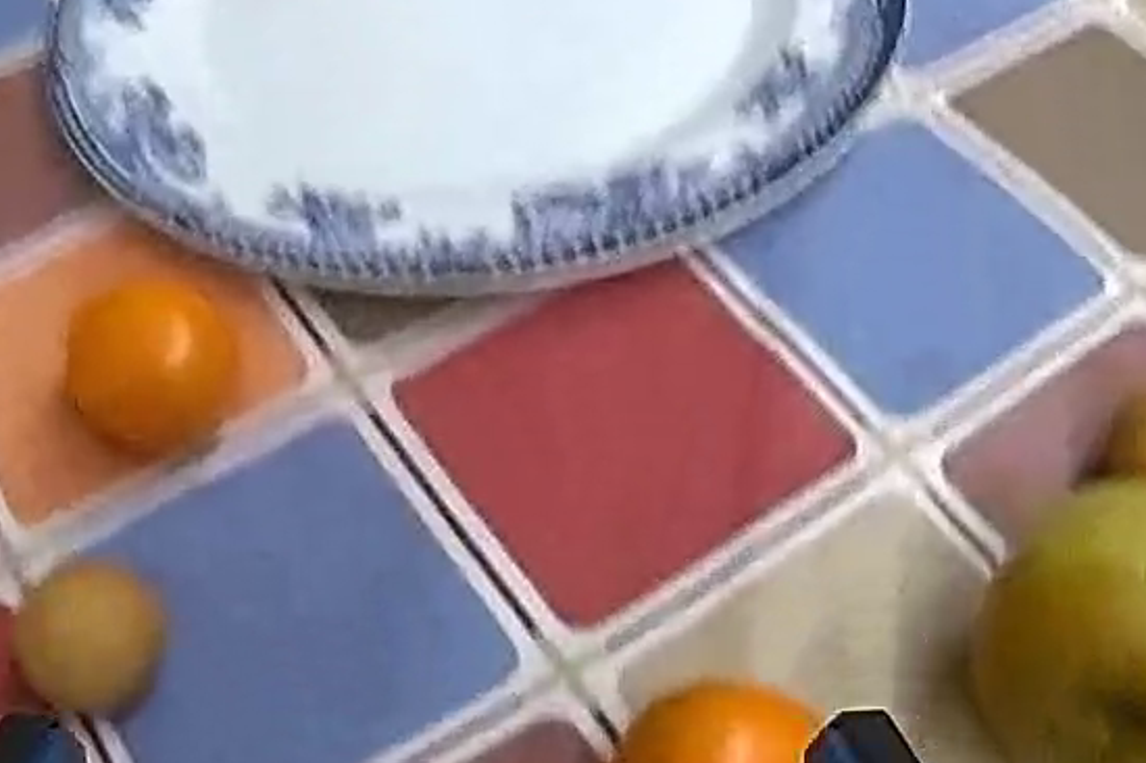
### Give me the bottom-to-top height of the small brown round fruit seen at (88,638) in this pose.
About 0.023 m

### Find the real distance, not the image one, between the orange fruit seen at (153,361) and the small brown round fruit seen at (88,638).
About 0.055 m

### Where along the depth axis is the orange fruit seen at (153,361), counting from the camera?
About 0.237 m

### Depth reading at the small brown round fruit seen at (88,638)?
About 0.208 m

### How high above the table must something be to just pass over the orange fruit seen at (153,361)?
About 0.027 m

